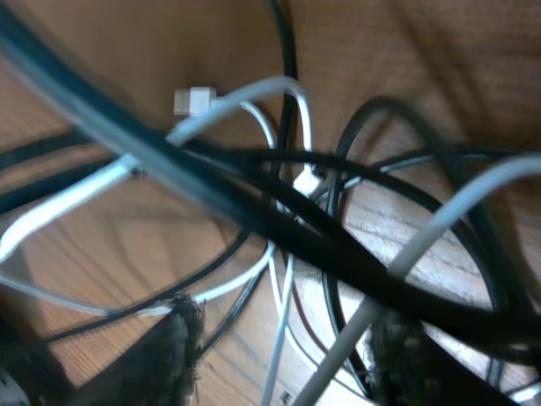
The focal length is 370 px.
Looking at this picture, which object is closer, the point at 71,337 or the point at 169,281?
the point at 169,281

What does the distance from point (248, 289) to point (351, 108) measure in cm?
10.5

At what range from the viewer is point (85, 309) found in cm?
29.2

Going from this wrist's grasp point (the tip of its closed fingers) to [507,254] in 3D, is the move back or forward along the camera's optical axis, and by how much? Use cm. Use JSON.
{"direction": "forward", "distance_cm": 3.1}

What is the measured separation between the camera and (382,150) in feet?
0.480

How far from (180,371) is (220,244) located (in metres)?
0.124

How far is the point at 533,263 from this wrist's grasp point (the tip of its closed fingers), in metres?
0.094

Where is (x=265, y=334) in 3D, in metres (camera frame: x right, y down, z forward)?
(-0.002, 0.069, 0.192)

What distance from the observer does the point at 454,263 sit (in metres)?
0.136

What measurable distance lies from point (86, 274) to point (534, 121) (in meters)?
0.295

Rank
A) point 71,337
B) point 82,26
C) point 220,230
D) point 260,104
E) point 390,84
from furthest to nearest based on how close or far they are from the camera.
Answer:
point 71,337
point 82,26
point 220,230
point 260,104
point 390,84

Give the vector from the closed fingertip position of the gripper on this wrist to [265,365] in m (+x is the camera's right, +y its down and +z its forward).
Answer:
(-0.004, 0.052, 0.099)

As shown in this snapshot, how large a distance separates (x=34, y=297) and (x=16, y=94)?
7.20 inches

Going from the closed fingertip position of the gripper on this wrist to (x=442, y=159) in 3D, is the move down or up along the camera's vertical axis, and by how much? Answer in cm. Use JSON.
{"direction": "up", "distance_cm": 5.0}

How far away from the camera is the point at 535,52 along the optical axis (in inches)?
4.54

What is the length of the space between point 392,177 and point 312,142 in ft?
0.127

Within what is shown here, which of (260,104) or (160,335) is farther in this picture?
(260,104)

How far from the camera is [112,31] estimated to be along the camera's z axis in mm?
232

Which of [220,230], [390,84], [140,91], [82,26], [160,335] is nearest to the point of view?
[160,335]

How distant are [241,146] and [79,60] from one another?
15.6 centimetres

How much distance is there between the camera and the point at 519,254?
0.124 m

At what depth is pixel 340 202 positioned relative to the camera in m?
0.159

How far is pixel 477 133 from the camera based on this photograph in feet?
0.417

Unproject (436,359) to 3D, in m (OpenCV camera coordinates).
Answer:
(0.030, 0.028, 0.066)

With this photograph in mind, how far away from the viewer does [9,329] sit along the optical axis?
0.373 metres

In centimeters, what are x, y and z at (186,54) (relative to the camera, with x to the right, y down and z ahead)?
(-4.6, -8.1, 19.9)

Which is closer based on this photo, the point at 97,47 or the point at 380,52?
the point at 380,52
